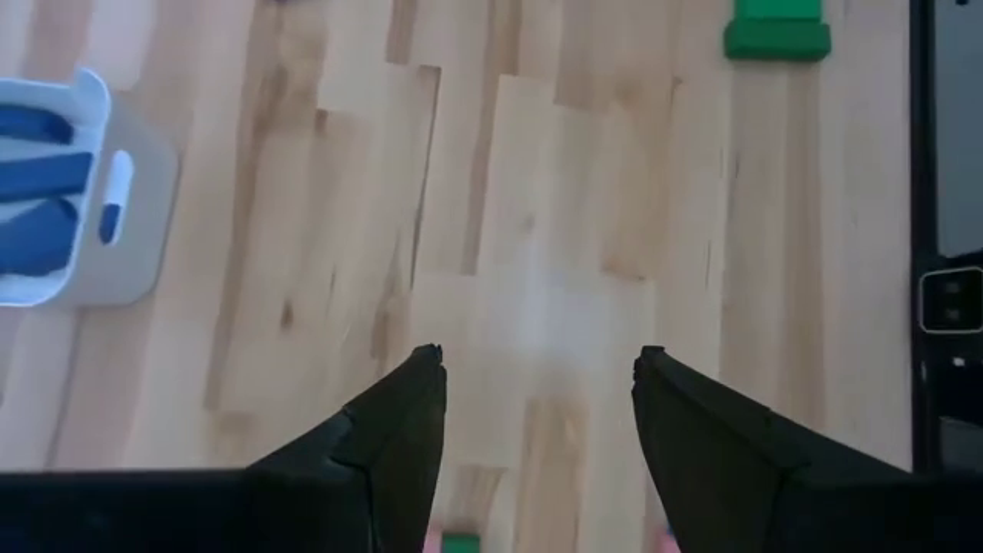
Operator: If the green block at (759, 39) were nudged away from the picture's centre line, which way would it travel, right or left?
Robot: right
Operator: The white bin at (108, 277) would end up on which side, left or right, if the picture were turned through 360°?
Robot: left
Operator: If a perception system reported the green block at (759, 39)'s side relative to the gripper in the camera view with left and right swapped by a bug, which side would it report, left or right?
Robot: left
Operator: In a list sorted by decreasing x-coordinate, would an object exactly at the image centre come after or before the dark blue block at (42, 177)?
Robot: before
